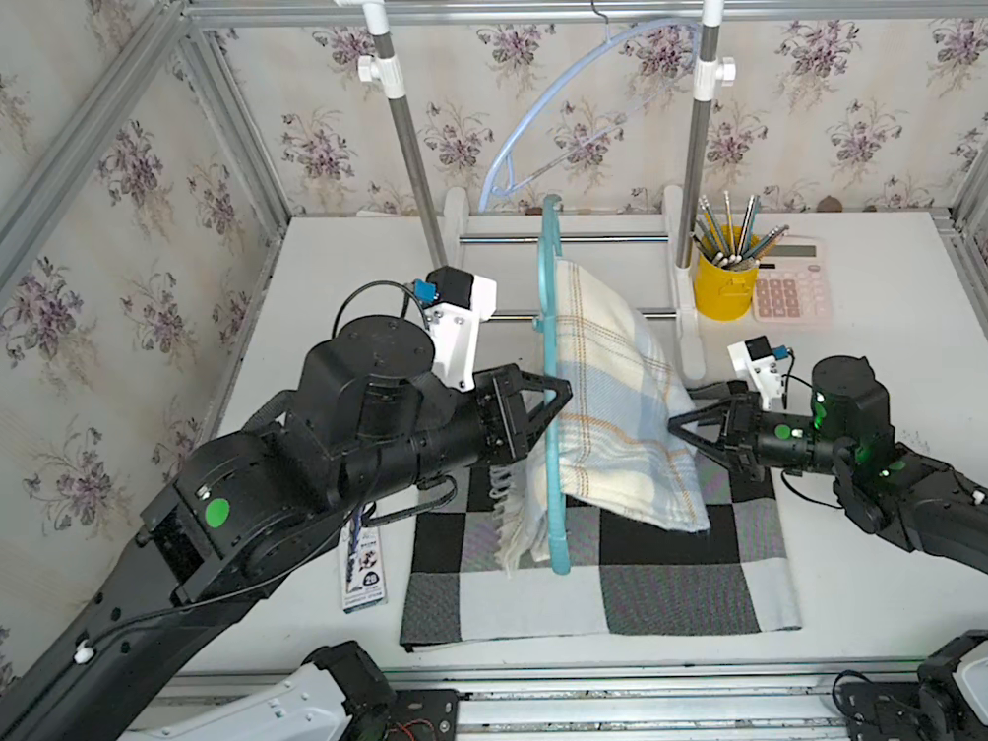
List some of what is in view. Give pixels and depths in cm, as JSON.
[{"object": "pencils in cup", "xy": [726, 244], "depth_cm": 106.5}]
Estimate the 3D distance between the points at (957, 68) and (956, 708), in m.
0.853
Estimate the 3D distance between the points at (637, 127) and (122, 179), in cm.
70.6
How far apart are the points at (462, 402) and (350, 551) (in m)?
0.466
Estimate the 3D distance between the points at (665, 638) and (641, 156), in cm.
71.0
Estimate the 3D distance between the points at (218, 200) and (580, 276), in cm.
67.1
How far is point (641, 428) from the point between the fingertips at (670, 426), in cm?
6.3
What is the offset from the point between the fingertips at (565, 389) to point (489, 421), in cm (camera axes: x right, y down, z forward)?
-4.8, 0.9, -9.0
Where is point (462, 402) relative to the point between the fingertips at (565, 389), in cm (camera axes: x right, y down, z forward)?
-6.8, -0.4, -9.0
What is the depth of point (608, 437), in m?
0.676
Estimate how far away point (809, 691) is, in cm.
77.9
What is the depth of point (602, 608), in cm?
81.7
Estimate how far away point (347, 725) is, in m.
0.624
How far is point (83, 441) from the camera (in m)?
0.805
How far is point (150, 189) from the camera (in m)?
0.926
